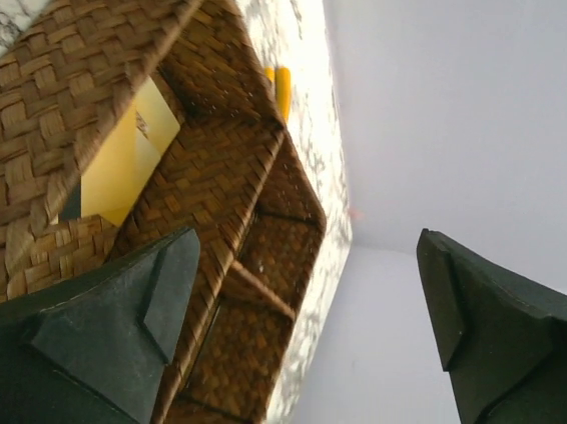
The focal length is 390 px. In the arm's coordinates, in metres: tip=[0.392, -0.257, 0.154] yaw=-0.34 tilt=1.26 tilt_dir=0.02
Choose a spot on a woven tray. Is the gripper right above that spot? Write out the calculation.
Woven tray: pixel (227, 179)
Spot straight below the gripper: (43, 181)
Offset right in the picture: about 0.071 m
Offset up in the picture: about -0.026 m
Picture right, in the arm's axes = (cos(yaw), sin(yaw)) = (cos(-0.34), sin(-0.34)) = (0.943, -0.333)
Picture up, in the arm's axes = (-sin(yaw), cos(yaw)) = (0.333, 0.943)
Move = offset right * picture right + offset up * picture up = 0.071 * (0.943, -0.333) + (-0.026) * (0.333, 0.943) = (0.058, -0.048) m
Target = tip + move = (0.392, -0.257) + (0.058, -0.048) = (0.450, -0.305) m
Length of the move = sqrt(0.058^2 + (-0.048)^2) = 0.075 m
Lined up (within 0.02 m)? 0.075 >= 0.02, so no
